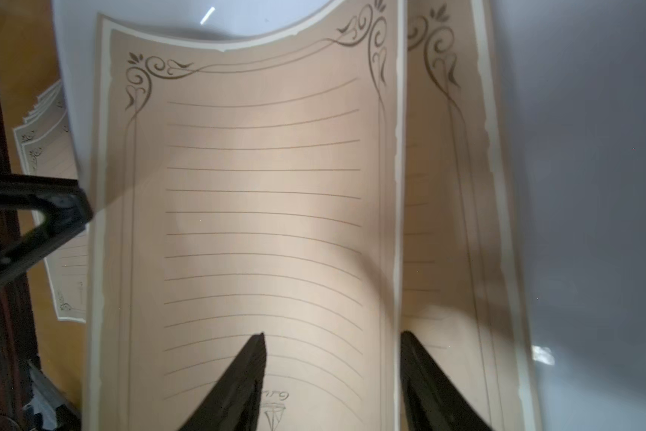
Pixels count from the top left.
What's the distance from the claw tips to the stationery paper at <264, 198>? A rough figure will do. The gap from the gripper tips to the stationery paper at <264, 198> is around 8 centimeters.
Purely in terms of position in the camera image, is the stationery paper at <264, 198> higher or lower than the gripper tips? The stationery paper at <264, 198> is higher in the camera image.
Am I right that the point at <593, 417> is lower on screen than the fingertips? Yes.
